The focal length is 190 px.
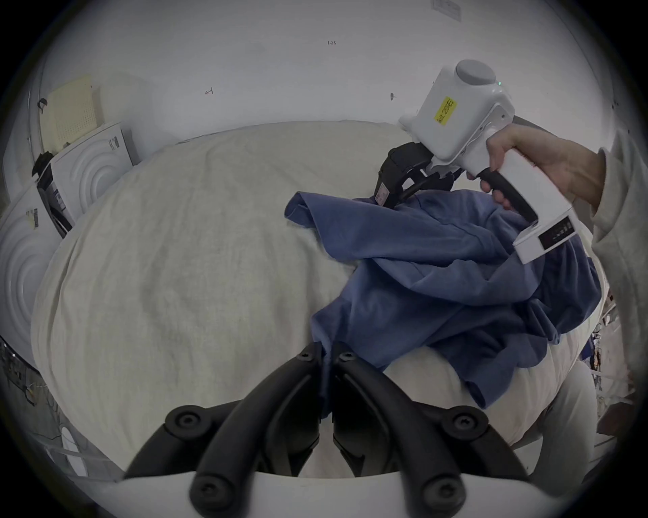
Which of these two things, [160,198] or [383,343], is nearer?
[383,343]

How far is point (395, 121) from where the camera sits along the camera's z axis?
34.28 inches

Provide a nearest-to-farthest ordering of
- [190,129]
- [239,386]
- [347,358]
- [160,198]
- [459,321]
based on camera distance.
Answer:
[347,358] → [239,386] → [459,321] → [160,198] → [190,129]

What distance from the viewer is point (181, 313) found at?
138mm

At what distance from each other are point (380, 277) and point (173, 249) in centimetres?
23.8

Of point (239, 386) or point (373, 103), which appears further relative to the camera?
point (373, 103)

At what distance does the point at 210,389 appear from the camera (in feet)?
0.33

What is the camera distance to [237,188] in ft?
0.90

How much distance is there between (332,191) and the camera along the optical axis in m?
0.26

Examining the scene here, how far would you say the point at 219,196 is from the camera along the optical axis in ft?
0.86

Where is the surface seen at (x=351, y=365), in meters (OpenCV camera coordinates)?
(0.012, 0.049, 0.079)

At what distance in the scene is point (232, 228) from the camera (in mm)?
210

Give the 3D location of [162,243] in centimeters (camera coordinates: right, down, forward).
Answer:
(-21.6, -2.1, 19.5)

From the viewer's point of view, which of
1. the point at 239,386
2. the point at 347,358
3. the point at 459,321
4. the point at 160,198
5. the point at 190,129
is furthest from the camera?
the point at 190,129

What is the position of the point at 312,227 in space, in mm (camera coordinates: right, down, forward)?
(-13, -36, 210)

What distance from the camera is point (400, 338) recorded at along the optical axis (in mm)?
127

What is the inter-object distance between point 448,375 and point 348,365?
0.10m

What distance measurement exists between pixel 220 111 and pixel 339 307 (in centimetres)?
116.4

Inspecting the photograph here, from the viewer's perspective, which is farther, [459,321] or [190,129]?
[190,129]

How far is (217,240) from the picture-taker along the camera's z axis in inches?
7.76

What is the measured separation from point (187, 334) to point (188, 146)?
854 millimetres

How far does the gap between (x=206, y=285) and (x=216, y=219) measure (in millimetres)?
105

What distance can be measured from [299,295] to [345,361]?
0.08 meters
